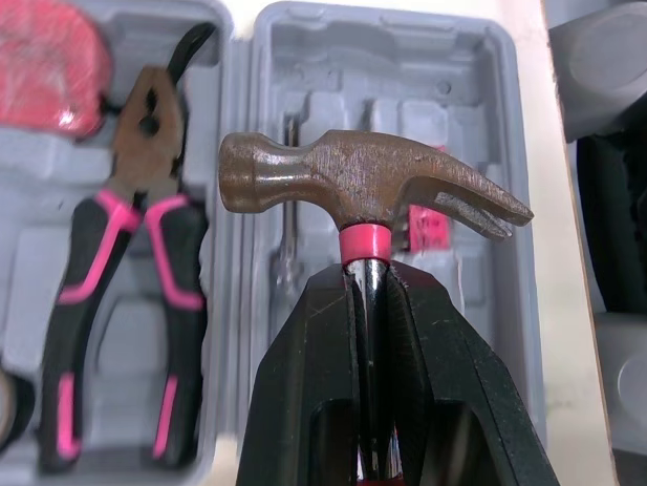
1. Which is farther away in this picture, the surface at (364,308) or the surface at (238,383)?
surface at (238,383)
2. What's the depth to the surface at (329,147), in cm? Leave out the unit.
10.2
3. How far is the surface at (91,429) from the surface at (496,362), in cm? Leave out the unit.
15.4
